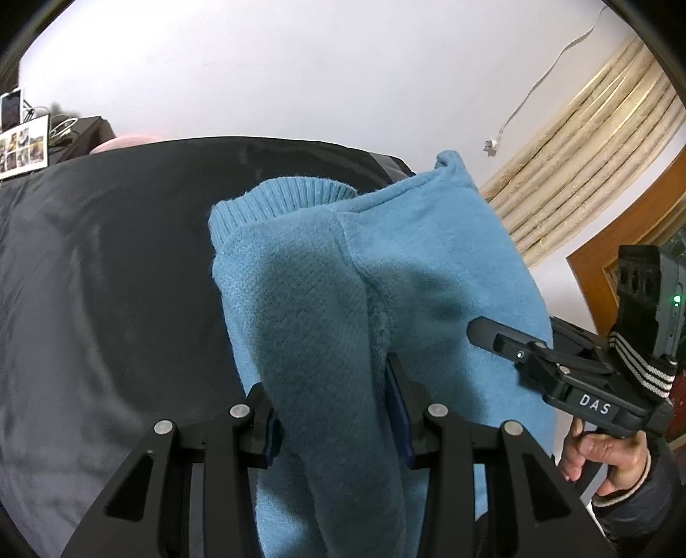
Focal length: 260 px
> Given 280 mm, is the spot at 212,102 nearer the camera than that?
Nope
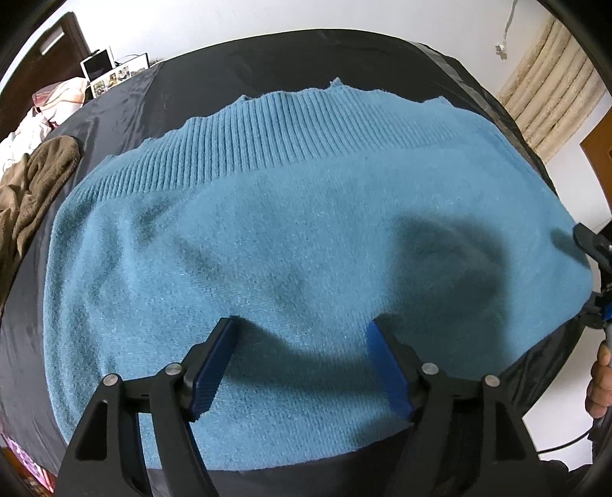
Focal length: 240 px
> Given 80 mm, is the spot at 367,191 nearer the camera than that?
Nope
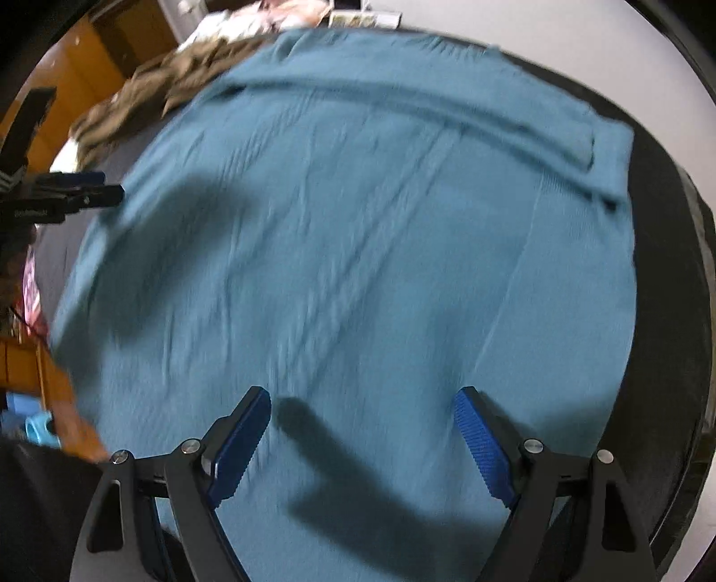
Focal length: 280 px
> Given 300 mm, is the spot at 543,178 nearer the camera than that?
Yep
